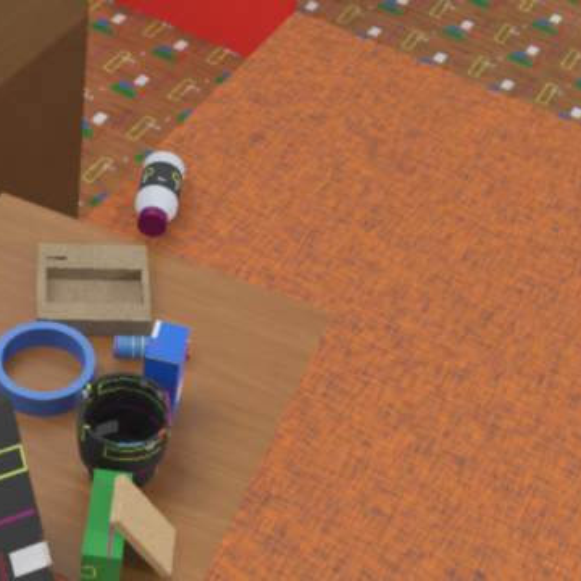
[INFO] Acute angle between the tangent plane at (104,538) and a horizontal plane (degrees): 0 degrees
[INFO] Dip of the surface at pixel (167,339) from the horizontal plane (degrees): 0 degrees
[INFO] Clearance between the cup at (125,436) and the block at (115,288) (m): 0.109 m
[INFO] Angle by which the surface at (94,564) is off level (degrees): 89 degrees
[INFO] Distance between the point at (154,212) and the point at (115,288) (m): 0.092 m
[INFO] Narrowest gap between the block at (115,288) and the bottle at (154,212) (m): 0.032 m
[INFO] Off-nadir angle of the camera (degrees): 46 degrees
